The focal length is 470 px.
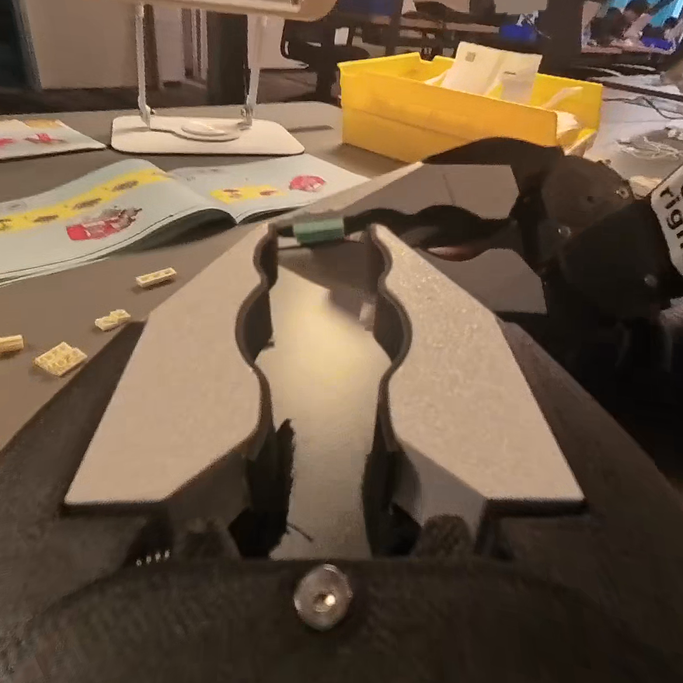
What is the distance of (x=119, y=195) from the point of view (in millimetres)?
364

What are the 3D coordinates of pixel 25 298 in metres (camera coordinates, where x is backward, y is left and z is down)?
(-0.271, 0.186, -0.028)

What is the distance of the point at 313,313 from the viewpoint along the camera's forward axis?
298 mm

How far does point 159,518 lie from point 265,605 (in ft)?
0.067

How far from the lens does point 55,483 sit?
0.221ft

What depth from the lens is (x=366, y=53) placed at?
263.7cm

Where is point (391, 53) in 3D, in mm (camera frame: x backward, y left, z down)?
(-935, -108, -626)

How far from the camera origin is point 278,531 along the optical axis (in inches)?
7.32

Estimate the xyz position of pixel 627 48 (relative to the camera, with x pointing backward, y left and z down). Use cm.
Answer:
(-415.2, -269.8, -279.9)

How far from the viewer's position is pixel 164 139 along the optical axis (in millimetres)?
528

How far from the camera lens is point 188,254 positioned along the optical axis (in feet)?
1.099

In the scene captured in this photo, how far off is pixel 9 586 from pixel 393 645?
44 mm

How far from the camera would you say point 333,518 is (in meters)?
0.194

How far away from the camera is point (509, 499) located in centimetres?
6.8
